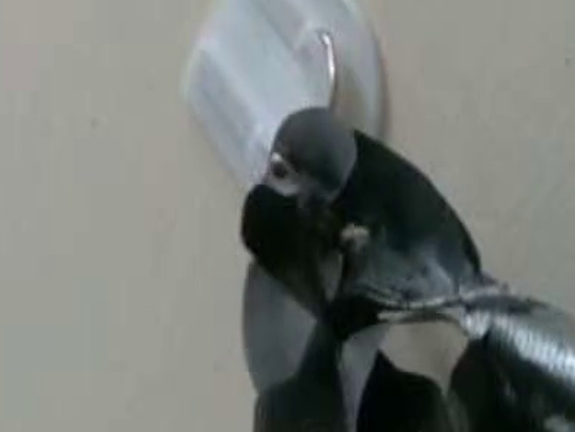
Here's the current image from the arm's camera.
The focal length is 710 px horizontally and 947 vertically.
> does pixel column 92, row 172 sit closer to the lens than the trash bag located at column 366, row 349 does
no
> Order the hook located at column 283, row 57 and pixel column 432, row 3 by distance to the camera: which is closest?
pixel column 432, row 3
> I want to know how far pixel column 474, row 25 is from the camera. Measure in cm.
12.7
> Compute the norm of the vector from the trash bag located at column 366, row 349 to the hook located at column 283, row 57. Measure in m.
0.057
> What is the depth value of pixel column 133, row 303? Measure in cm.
18.8
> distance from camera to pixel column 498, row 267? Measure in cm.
12.4
